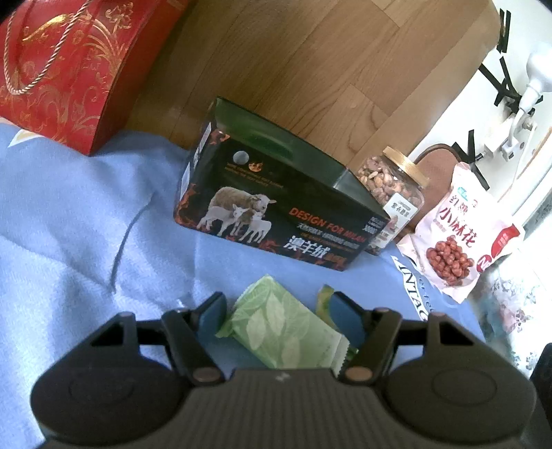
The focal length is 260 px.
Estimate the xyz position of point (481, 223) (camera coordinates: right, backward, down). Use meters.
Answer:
(0.384, -0.387, -0.026)

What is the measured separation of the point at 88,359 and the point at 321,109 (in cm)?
36.3

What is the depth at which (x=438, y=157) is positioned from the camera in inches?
15.59

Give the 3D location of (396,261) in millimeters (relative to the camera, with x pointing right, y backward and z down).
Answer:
(192, -401, 42)

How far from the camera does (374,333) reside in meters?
0.08

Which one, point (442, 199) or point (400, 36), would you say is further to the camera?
point (442, 199)

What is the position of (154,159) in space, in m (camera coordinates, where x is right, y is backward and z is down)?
(-0.127, -0.226, -0.077)

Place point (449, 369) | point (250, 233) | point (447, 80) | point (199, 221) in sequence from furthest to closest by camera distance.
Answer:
point (447, 80), point (250, 233), point (199, 221), point (449, 369)

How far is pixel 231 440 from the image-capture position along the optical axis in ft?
0.12

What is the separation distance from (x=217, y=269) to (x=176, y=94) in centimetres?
23.6

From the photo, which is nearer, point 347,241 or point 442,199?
point 347,241

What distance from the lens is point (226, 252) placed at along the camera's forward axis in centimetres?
20.2

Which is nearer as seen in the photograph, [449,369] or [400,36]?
[449,369]

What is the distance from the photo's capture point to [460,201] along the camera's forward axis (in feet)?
1.32

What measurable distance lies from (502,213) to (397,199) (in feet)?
0.94

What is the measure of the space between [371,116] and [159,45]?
11.93 inches

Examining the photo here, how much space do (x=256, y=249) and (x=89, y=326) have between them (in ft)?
0.51

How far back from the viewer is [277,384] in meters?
0.06

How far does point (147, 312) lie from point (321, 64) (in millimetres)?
331

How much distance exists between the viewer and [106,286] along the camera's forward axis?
0.383 feet

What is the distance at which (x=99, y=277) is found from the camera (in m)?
0.12

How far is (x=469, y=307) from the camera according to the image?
0.48 meters

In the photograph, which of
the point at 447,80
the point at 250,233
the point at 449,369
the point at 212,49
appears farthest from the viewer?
the point at 447,80
